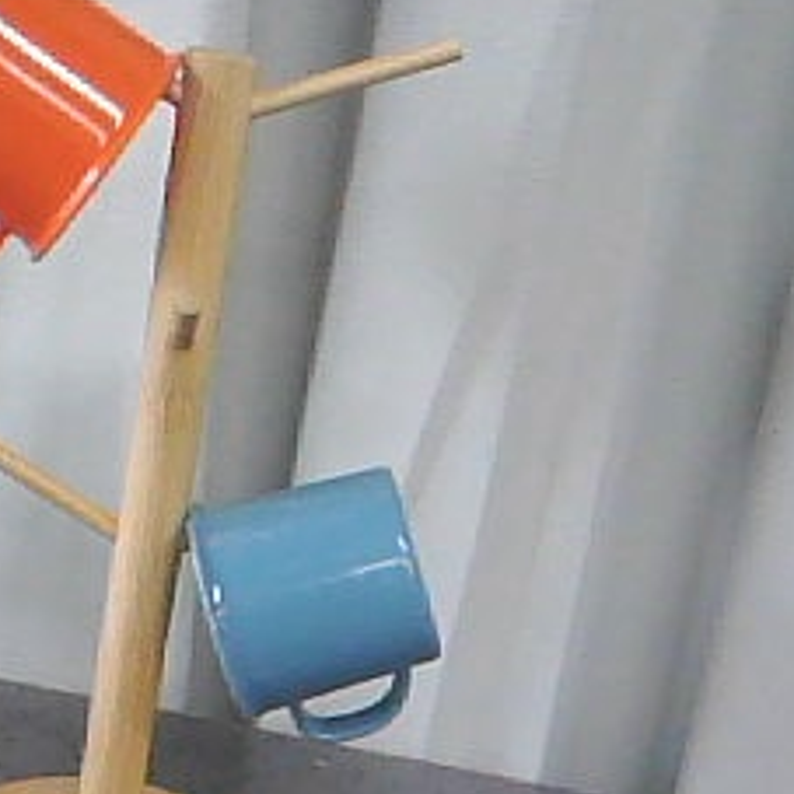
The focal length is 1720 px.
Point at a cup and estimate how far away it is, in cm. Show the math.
Position in the image: (313, 585)
Opposite edges: (216, 640), (421, 583)
Apparent size = √((421 - 216)² + (640 - 583)²) = 213 px
Real size ≈ 6.7 cm
Depth = focal length × real size / apparent size = 1720 × 6.7 / 213 = 54.1 cm
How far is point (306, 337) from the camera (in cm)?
71.8
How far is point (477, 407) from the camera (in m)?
0.668
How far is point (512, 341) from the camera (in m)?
0.655
